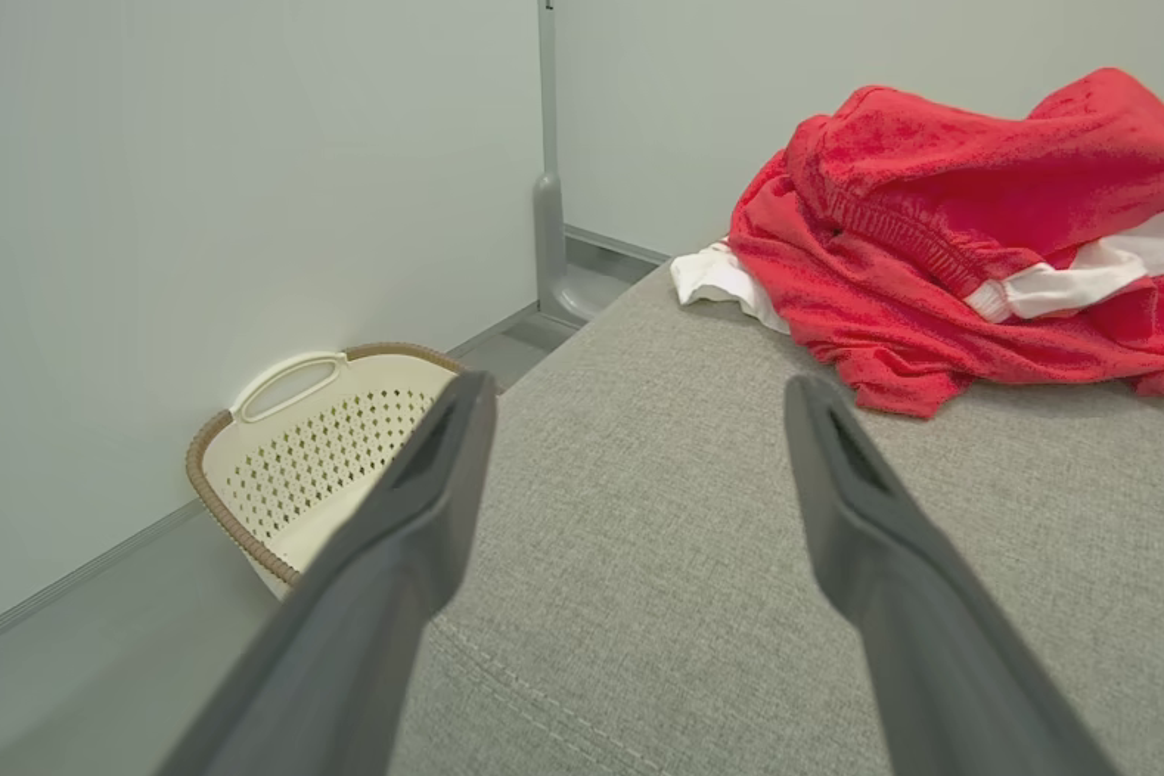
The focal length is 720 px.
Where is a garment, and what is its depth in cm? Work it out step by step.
Position in the image: (1003, 251)
Opposite edges: (974, 114), (994, 383)
Size in the image = sqrt((994 - 974)^2 + (383 - 114)^2) = 270 px
Actual size ≈ 11.4 cm
Distance from the camera = focal length * actual size / size in the image = 720 * 11.4 / 270 = 30.4 cm
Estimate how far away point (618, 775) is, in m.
0.221
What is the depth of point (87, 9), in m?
0.442
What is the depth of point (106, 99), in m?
0.468
